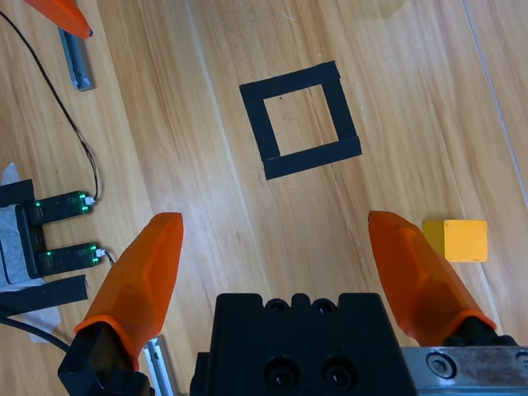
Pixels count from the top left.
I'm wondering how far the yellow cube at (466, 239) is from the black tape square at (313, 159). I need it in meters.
Around 0.159 meters.
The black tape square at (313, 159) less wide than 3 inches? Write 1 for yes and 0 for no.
0
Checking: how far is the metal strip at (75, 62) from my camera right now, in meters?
Around 0.314 meters.
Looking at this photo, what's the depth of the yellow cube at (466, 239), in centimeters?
Around 29.1 centimeters.
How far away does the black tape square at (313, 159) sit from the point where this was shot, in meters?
Around 0.331 meters.
